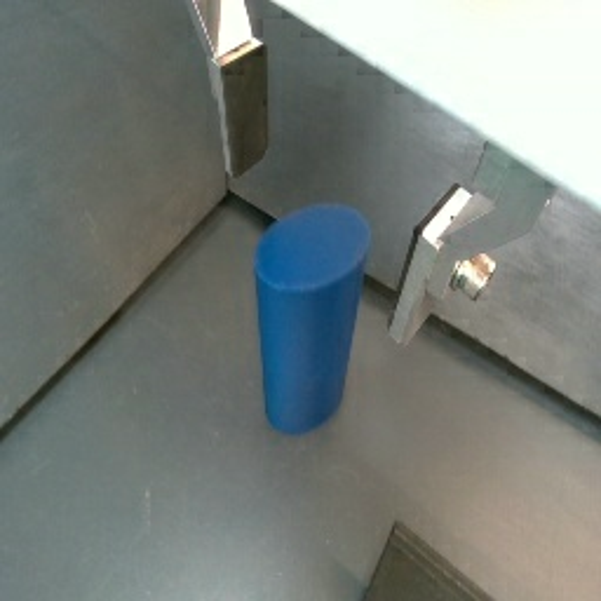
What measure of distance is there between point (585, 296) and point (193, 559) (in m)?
0.252

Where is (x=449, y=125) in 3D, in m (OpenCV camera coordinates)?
(0.107, -0.091, 0.250)

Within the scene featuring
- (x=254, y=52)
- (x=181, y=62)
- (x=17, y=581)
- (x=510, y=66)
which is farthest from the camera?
(x=181, y=62)

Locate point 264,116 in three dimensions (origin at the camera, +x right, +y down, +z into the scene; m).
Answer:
(-0.010, -0.050, 0.131)

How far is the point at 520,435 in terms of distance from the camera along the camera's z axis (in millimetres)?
223

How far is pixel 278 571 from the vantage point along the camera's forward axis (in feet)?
0.610

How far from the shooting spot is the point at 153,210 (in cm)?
27.8

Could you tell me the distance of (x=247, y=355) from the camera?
0.817ft

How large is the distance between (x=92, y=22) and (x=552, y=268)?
0.330 meters

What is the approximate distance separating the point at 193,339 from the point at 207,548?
103 mm

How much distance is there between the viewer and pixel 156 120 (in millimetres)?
281

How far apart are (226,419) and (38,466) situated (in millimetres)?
109

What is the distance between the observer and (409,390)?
237 mm

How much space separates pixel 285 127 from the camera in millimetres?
298

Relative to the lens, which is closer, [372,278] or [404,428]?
[404,428]

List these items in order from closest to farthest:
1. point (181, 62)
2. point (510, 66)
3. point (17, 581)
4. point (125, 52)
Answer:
point (510, 66)
point (17, 581)
point (125, 52)
point (181, 62)

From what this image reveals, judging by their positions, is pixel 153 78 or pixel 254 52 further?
pixel 153 78

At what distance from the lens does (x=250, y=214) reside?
318 millimetres

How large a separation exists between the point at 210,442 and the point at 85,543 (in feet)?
0.240

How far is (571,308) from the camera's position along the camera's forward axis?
8.75 inches

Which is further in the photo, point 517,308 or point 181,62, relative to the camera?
point 181,62

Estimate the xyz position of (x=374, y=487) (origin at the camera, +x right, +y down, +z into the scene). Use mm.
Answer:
(46, 78, 207)

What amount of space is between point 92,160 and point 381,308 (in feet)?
0.713
